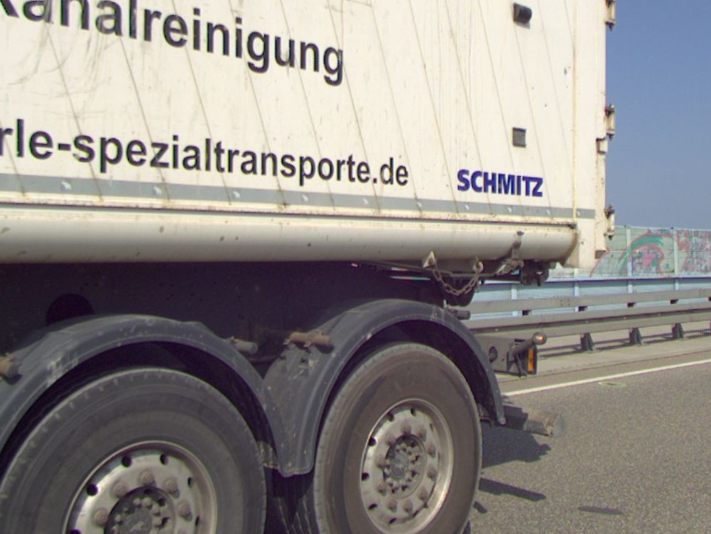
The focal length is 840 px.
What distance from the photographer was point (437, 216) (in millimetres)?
4364

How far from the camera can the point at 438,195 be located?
3.63 m

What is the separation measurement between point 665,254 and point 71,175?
18.5m

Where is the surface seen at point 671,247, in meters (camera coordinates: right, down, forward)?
(7.26, -0.45, 19.47)

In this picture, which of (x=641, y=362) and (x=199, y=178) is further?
(x=641, y=362)

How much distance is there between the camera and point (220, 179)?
2.93 metres

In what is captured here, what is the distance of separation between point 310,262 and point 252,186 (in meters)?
0.76

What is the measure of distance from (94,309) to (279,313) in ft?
4.60

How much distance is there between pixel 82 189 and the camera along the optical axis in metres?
2.61

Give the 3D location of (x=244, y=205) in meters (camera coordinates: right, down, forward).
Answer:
(-0.46, -0.24, 3.39)

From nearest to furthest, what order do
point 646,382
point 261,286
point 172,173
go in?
point 172,173 < point 261,286 < point 646,382

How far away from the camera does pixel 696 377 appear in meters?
9.92

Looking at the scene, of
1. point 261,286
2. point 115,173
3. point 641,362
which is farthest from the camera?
point 641,362

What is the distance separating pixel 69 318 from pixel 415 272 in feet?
6.61

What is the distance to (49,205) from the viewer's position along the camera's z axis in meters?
2.99

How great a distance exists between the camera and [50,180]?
2984 millimetres

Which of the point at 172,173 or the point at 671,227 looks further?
the point at 671,227

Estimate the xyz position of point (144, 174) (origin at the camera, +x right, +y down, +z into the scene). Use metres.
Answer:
(-0.82, -0.34, 3.18)

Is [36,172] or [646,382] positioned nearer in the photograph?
[36,172]

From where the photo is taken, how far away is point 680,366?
1081 cm

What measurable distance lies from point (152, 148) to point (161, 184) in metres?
0.19

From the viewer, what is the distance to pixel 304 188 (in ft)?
10.4

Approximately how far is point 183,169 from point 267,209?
0.60 meters
